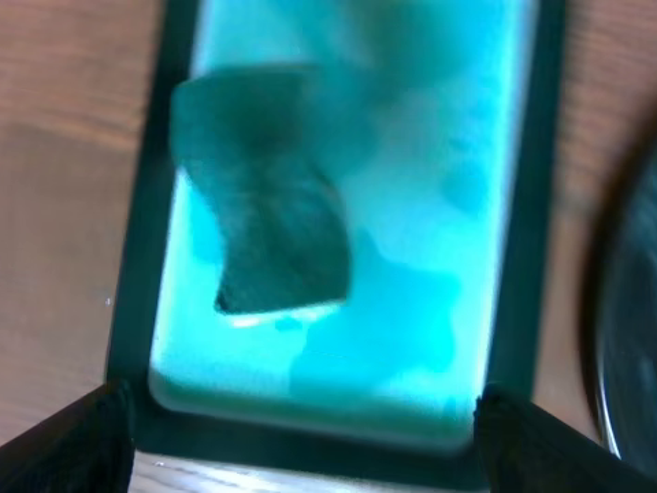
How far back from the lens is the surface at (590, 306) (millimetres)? roughly 239 millimetres
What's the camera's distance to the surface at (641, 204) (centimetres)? roughly 23.5 centimetres
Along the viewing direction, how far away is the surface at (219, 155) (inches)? roughly 8.0 inches
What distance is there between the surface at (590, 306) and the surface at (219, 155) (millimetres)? roughly 205 millimetres
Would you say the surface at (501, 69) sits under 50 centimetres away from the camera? yes
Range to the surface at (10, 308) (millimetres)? roughly 228 millimetres
